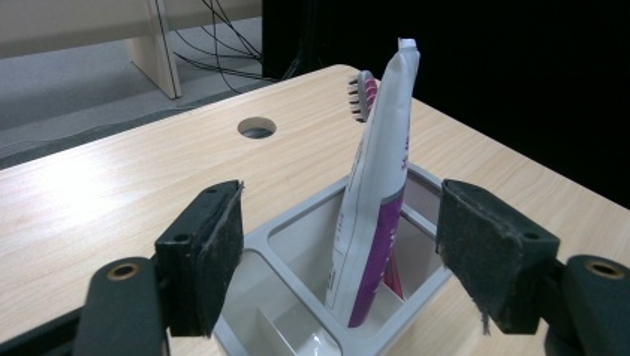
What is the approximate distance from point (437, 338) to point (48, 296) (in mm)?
288

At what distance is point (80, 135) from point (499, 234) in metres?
1.600

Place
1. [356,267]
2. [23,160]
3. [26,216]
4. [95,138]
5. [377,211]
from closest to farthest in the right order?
[377,211], [356,267], [26,216], [23,160], [95,138]

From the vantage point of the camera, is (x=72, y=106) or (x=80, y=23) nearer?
(x=80, y=23)

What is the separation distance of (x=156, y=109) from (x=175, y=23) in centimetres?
39.2

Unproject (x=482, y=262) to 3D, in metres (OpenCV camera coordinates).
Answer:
(0.040, 0.020, 0.077)

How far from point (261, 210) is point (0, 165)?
4.410ft

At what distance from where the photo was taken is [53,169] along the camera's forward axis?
0.329 metres

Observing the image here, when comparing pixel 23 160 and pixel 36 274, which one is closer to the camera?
pixel 36 274

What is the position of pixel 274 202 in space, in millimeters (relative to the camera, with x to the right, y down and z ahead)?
(-40, 25, 326)

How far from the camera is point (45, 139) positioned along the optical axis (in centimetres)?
127.0

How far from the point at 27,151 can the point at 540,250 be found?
1606mm

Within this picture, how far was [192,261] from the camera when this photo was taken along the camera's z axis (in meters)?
0.066

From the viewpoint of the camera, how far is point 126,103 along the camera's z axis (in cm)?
150.5

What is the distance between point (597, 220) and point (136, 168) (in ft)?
1.641

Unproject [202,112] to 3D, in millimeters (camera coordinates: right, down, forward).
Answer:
(-149, -86, 431)

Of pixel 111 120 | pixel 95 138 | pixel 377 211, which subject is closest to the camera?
pixel 377 211

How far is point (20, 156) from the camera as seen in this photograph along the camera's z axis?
3.897 feet

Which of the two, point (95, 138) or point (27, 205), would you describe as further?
point (95, 138)

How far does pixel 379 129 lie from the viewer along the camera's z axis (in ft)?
0.483

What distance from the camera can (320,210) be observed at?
186 mm

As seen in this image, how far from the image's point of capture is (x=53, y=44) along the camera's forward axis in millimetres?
1167

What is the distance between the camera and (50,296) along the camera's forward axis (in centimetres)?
23.5
